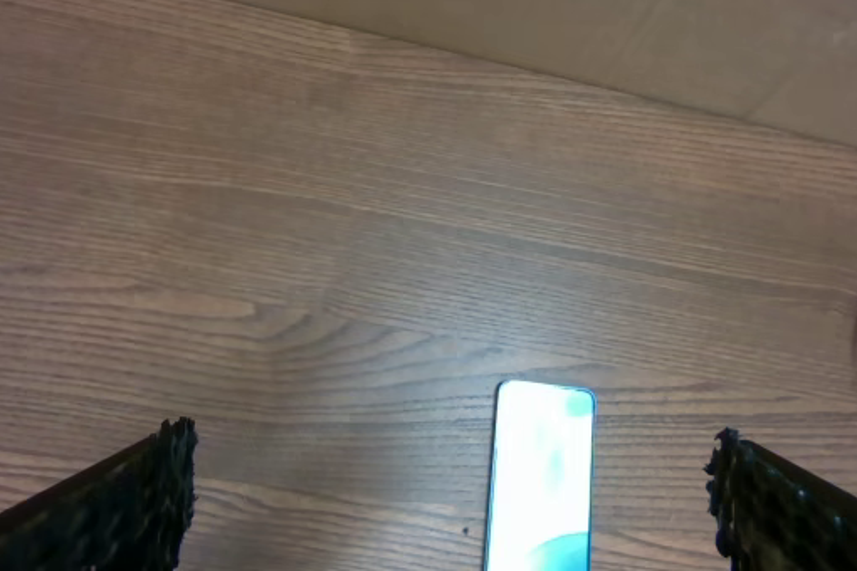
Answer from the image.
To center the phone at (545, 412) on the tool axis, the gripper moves 2.5 inches to the right and 7.9 inches down.
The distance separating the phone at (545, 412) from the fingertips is 12.8 inches.
